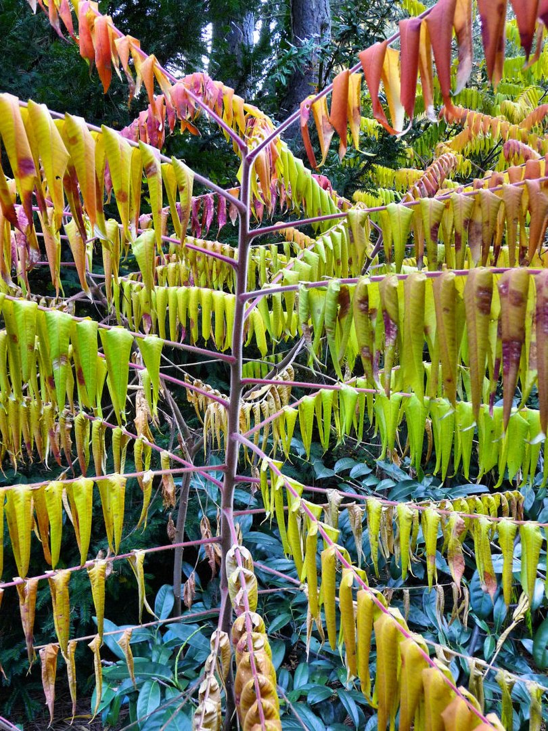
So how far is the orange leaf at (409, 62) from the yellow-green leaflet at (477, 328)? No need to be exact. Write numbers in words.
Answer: Twenty-two centimetres.
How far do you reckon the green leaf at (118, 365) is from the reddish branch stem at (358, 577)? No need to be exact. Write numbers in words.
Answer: Twenty-seven centimetres.
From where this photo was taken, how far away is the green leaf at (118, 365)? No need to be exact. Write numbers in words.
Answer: Fifty-two centimetres.
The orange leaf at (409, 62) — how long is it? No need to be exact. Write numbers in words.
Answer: Eight centimetres.
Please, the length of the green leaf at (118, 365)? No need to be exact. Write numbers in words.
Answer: Nine centimetres.
